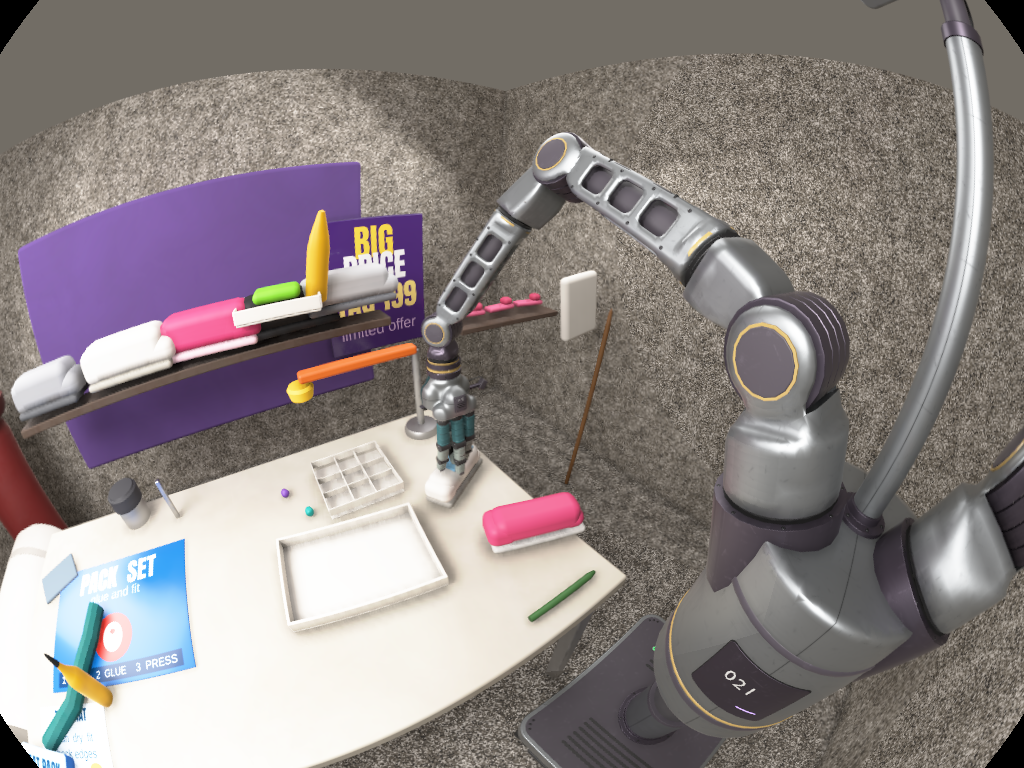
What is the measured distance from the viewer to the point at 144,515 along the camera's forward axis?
0.68m

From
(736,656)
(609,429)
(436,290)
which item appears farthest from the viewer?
(436,290)

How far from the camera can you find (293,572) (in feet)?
2.29

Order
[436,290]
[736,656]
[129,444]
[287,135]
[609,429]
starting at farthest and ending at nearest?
1. [436,290]
2. [609,429]
3. [287,135]
4. [129,444]
5. [736,656]

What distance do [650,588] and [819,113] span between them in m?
2.16

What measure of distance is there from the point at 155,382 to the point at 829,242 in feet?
7.65

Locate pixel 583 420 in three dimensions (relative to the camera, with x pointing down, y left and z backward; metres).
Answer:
(0.193, -0.379, -1.913)

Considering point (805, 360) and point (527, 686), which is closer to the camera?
point (805, 360)

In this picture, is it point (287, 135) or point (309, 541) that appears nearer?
point (309, 541)

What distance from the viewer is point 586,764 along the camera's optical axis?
604 millimetres

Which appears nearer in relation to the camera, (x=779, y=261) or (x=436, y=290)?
(x=779, y=261)

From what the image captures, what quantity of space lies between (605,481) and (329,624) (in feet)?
5.84

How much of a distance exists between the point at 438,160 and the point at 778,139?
1.90m

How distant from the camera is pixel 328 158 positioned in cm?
158.6

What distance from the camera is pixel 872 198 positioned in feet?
2.45

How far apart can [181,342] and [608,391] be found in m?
2.05

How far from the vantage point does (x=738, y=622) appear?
32.3 cm

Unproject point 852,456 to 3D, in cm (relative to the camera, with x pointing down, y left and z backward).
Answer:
(30.3, -142.4, -104.6)

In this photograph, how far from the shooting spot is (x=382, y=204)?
75.27 inches

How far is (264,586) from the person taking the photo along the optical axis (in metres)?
0.65

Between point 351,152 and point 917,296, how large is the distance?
8.974 feet

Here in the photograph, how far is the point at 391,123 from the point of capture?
66.94 inches

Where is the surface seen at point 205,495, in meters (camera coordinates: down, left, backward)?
(0.358, 0.983, -0.851)
